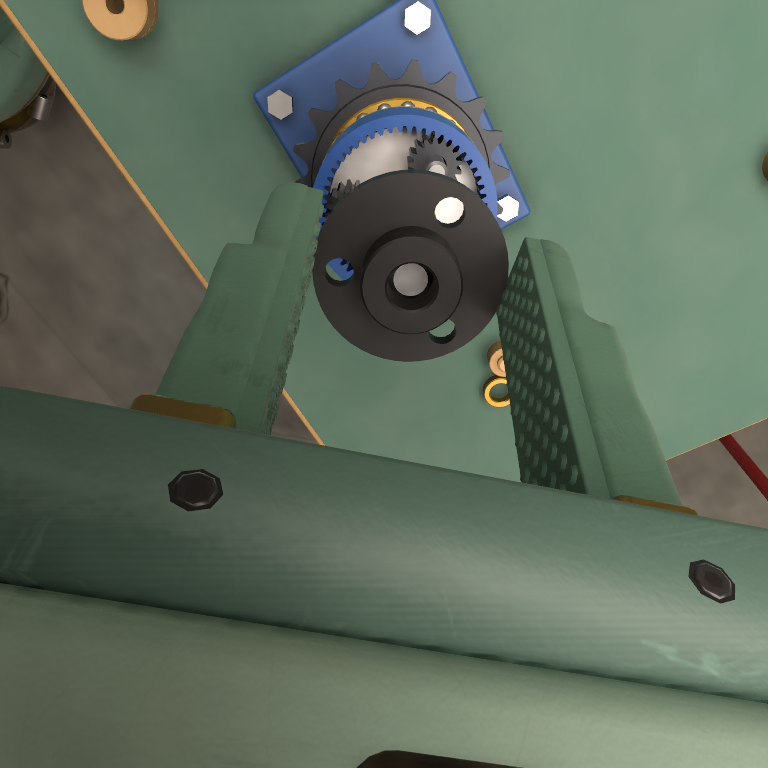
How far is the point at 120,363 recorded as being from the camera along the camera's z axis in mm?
1287

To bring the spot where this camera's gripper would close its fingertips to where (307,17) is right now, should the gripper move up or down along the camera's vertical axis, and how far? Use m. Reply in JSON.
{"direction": "up", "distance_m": 0.114}

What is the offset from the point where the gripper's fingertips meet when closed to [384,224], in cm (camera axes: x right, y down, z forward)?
(-0.7, -0.5, -0.5)

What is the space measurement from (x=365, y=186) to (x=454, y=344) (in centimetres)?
4.2

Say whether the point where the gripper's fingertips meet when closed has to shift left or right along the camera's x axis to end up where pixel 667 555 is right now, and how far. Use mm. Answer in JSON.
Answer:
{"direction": "right", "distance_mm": 21}

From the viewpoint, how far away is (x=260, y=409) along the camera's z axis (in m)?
0.088

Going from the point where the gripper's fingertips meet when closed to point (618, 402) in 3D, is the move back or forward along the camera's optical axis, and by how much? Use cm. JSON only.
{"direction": "back", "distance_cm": 4.4}

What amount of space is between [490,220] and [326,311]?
1.65 inches

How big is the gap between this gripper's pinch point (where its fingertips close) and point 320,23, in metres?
0.163

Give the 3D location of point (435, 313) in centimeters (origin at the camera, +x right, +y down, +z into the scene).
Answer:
(1.1, -1.5, 14.5)

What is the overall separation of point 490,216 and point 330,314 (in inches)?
1.66

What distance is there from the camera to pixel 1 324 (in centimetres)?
124.7

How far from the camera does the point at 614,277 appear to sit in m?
0.313

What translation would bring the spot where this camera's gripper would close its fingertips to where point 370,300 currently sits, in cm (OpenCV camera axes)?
(-1.0, 1.2, -0.6)

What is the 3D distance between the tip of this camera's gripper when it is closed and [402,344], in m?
0.022

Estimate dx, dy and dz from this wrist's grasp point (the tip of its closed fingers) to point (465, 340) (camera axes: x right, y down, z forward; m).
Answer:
(0.012, 0.019, 0.008)

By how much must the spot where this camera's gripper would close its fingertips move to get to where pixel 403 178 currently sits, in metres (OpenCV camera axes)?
(-0.003, -0.014, -0.010)

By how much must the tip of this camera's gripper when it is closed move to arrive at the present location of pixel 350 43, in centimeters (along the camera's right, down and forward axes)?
(-2.0, -10.3, 11.0)

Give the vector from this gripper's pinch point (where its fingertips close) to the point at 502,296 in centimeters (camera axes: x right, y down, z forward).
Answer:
(2.0, 1.0, 0.2)

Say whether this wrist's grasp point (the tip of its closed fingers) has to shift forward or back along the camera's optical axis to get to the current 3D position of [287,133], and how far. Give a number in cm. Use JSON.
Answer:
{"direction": "forward", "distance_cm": 12.5}
